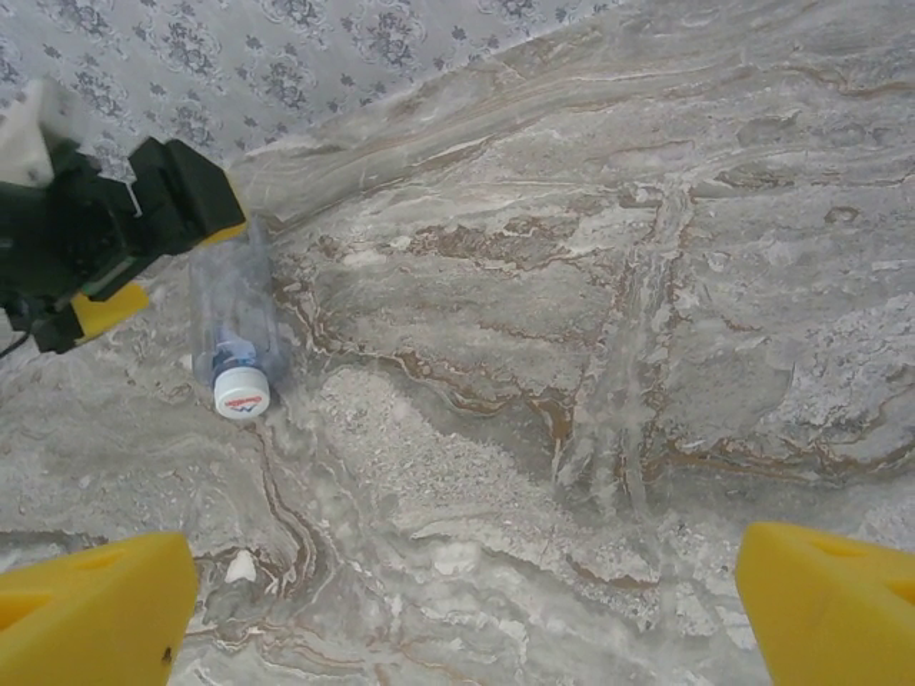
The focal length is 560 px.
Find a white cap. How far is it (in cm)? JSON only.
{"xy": [239, 389], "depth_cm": 33.4}
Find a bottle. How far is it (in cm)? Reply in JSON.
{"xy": [233, 310], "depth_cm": 39.6}
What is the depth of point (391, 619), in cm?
26.8
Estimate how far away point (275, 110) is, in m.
0.56
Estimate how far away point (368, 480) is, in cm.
31.3
